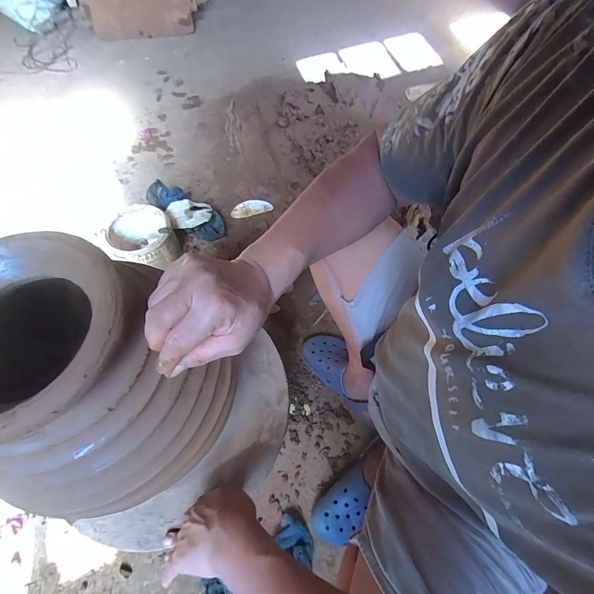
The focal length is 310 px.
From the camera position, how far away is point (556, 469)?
0.17 m

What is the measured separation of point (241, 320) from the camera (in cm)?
27.3

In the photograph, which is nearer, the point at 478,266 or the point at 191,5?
the point at 478,266

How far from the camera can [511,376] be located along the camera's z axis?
19.7cm

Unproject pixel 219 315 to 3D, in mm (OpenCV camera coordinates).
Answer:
(-63, 16, 254)

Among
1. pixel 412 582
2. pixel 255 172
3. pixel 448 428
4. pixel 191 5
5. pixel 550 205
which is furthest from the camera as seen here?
pixel 191 5

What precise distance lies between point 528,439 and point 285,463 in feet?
2.02

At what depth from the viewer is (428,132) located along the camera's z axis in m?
0.31

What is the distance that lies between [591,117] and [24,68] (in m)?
2.06

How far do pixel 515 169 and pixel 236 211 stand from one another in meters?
0.94

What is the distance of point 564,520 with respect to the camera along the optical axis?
166mm

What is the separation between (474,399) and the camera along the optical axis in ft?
0.75

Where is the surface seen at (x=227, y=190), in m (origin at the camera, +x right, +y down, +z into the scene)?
(-0.247, -0.371, 1.114)

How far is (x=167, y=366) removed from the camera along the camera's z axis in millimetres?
268

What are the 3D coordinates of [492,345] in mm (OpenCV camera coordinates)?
(138, 36, 224)

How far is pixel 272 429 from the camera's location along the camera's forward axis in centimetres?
49.2

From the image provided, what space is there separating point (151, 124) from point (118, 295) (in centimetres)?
131.5

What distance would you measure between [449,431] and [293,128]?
1.16m

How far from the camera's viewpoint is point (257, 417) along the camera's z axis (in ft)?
1.65

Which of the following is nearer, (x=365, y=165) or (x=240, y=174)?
(x=365, y=165)

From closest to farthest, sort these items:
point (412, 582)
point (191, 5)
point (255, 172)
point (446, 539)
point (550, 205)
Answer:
point (550, 205)
point (412, 582)
point (446, 539)
point (255, 172)
point (191, 5)

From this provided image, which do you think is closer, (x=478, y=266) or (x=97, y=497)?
(x=478, y=266)

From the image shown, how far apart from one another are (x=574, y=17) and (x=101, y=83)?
1.88m
